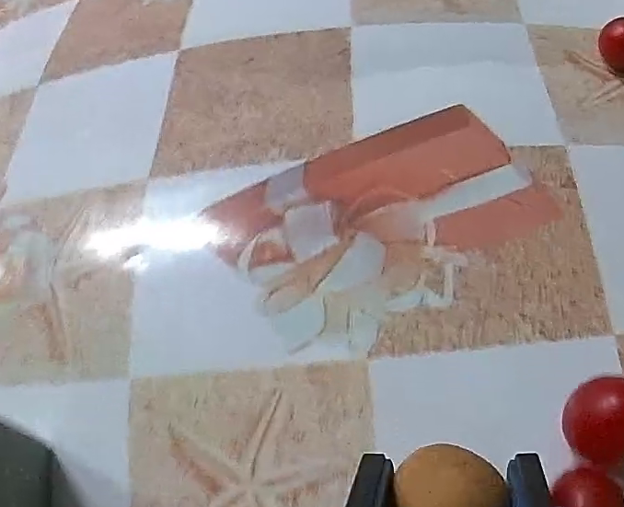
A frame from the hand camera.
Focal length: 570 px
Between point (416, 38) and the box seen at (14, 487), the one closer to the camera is the box seen at (14, 487).
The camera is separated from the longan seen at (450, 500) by 0.097 metres.
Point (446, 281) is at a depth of 0.147 metres.
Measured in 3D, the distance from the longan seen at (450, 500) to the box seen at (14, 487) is 0.105 metres.
